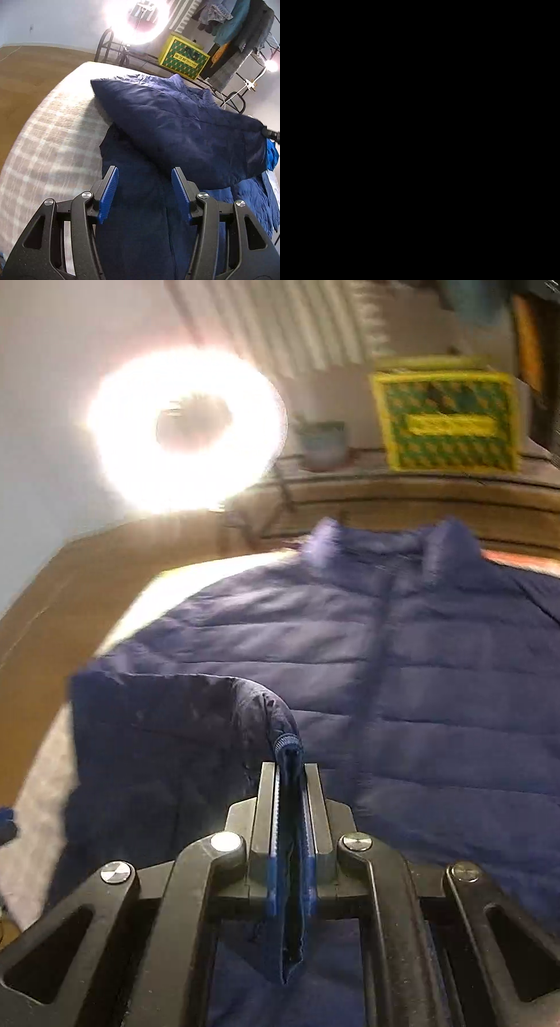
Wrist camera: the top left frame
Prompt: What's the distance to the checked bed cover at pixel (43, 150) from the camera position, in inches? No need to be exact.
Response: Roughly 8 inches.

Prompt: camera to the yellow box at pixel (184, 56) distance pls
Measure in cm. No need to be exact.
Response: Approximately 84 centimetres.

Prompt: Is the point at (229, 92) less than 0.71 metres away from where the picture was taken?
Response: no

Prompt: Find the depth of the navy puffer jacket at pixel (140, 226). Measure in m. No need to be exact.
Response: Estimated at 0.16 metres.

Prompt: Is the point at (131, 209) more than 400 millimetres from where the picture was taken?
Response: no

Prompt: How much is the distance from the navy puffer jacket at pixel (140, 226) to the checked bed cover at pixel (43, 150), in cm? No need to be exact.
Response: Roughly 21 centimetres in a straight line.

